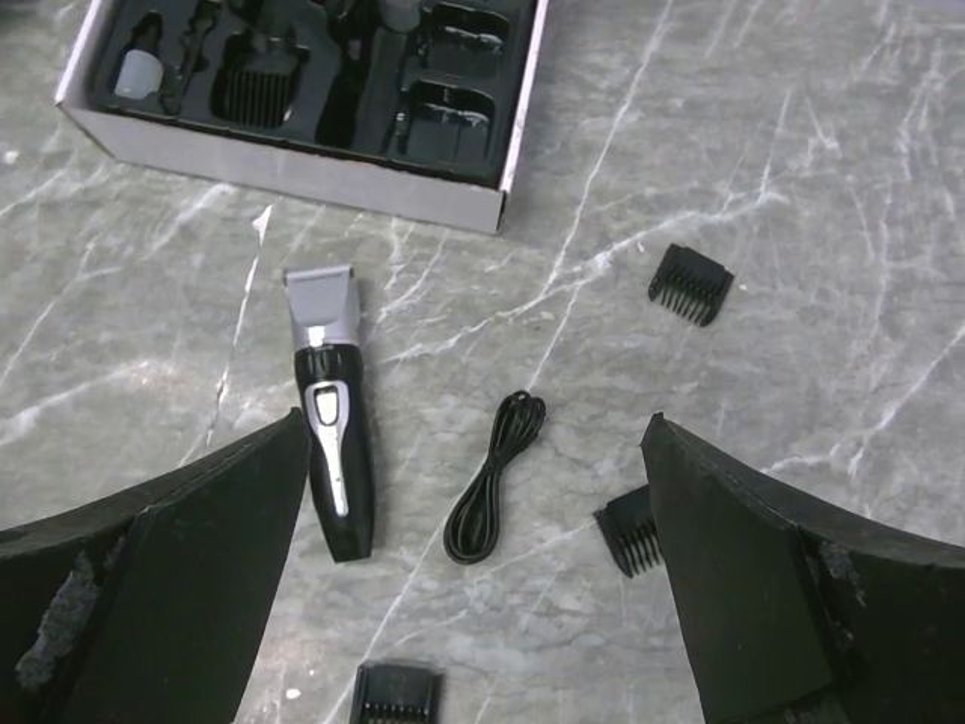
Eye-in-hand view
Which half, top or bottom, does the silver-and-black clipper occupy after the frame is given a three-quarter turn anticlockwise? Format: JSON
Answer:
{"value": "top"}
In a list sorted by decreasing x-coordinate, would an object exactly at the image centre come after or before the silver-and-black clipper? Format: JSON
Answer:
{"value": "before"}
